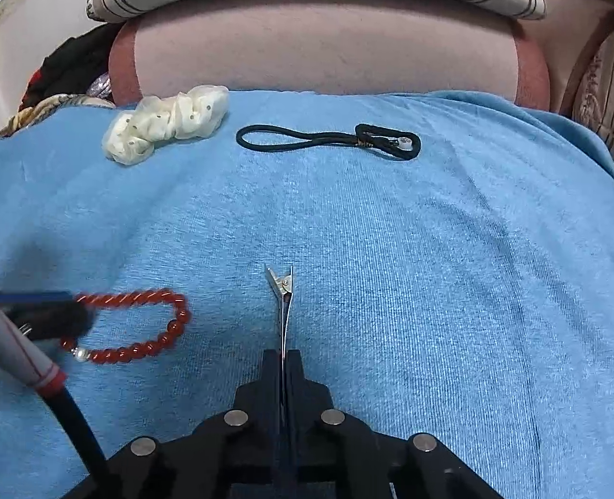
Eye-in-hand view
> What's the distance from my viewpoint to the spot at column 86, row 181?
Roughly 220 mm.
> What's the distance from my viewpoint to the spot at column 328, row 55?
Roughly 358 mm.
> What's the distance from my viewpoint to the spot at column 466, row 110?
Roughly 319 mm.
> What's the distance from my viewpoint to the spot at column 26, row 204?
Roughly 210 mm.
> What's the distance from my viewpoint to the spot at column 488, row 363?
Roughly 110 mm.
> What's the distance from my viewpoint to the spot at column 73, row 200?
Roughly 202 mm.
